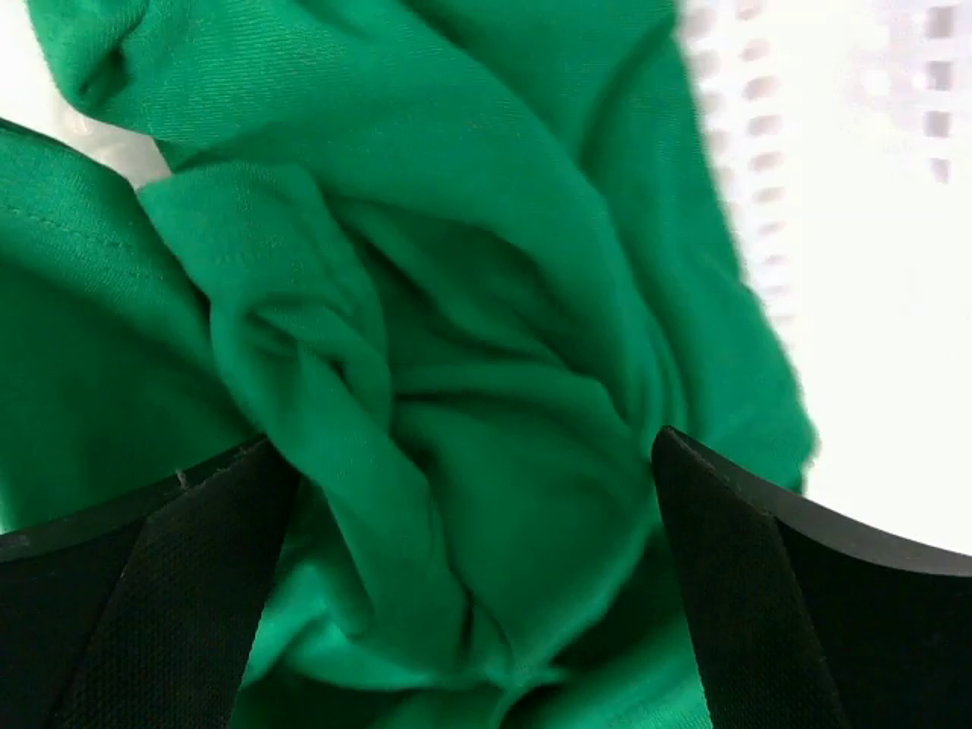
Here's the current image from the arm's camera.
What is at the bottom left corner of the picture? a black gripper finger
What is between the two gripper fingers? Crumpled green fabric is between the two gripper fingers.
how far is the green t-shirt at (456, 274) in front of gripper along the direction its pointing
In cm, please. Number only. 1.5
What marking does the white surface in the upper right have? rows of small holes
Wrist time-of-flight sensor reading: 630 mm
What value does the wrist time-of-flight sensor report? The wrist time-of-flight sensor reports 630 mm.
